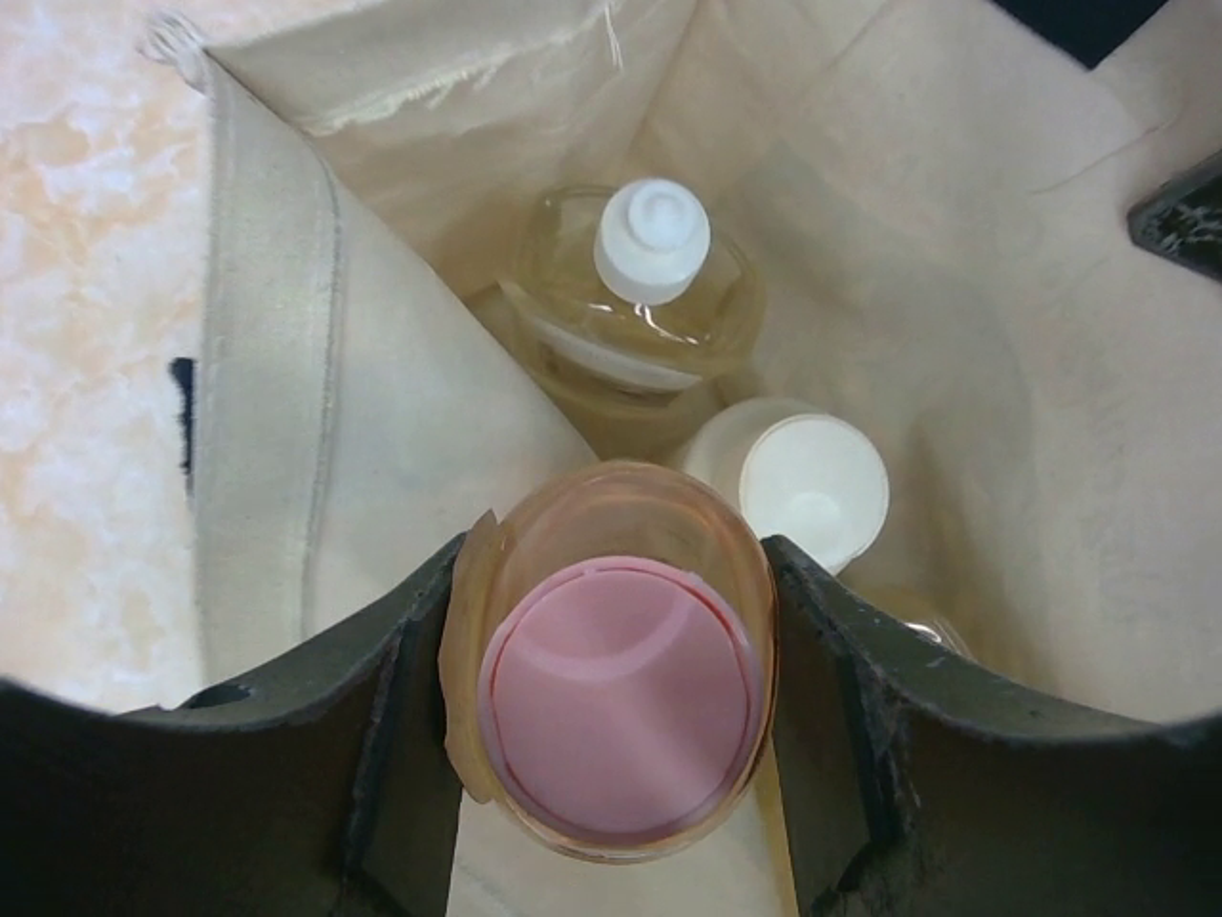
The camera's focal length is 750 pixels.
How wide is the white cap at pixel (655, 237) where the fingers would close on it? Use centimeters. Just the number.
2.8
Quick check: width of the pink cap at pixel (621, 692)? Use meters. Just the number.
0.038
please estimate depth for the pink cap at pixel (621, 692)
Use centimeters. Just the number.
10.1
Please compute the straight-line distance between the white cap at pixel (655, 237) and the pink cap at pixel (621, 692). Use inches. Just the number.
4.8
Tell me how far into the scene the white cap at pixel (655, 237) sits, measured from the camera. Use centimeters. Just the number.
18.7
